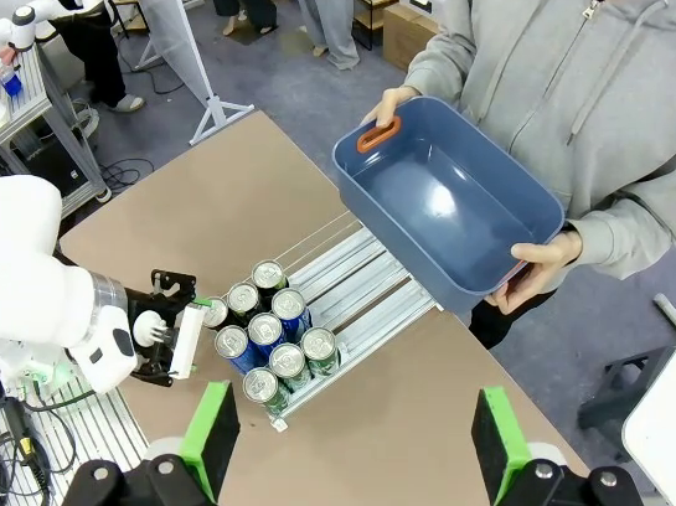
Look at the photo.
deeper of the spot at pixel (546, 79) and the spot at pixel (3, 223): spot at pixel (546, 79)
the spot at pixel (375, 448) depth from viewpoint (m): 0.692
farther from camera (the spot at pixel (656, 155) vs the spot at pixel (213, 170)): spot at pixel (213, 170)
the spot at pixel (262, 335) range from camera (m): 0.651
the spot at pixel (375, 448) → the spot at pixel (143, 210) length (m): 0.709
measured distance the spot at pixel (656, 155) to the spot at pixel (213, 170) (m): 0.873
